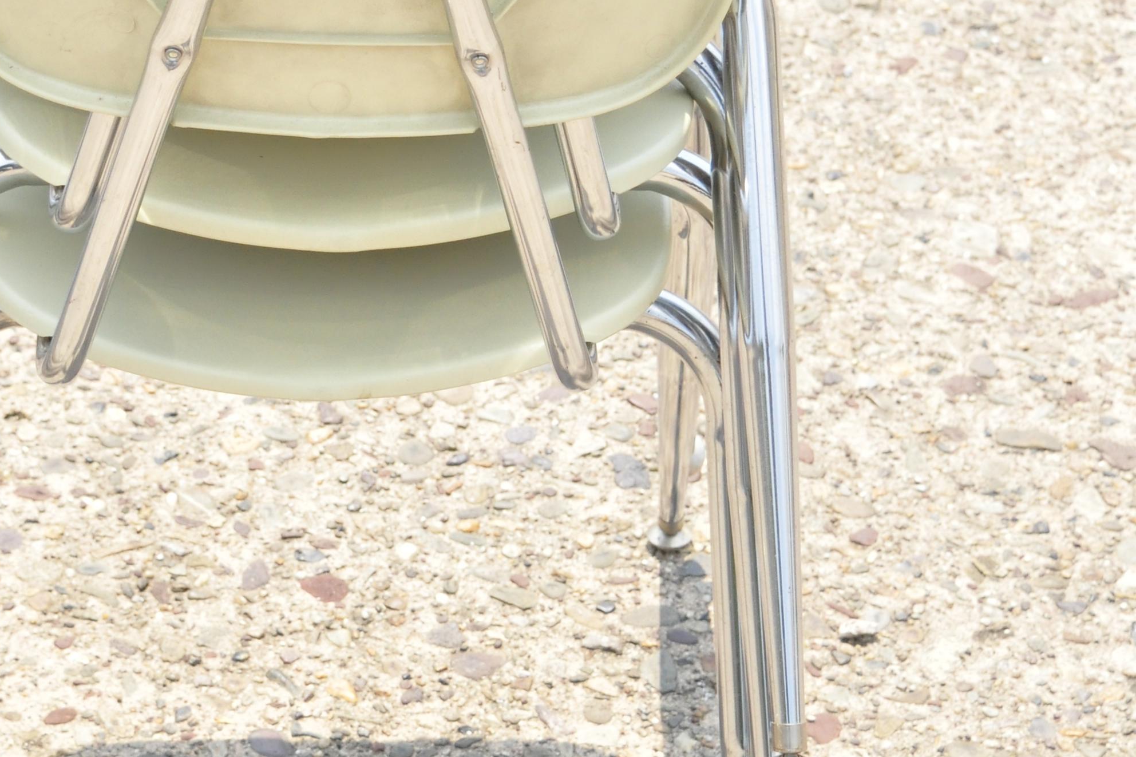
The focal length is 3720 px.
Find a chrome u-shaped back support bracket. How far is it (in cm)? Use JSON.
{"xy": [187, 49], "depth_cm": 155.4}
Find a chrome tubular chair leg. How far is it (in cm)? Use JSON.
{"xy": [761, 427], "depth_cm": 176.1}
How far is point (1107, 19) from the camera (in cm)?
268.8
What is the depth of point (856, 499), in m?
2.248
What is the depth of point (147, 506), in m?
2.243
